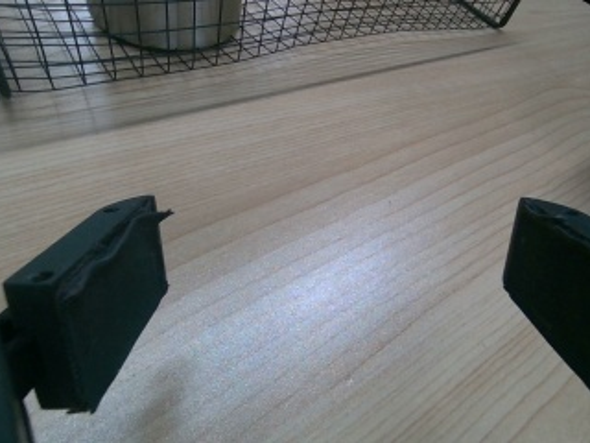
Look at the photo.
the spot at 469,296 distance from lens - 162 mm
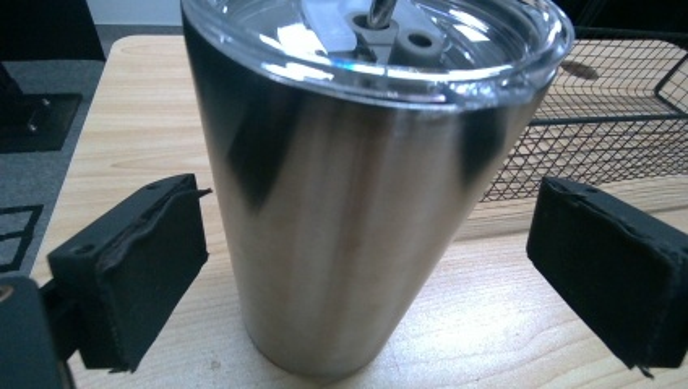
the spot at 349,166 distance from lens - 67 mm
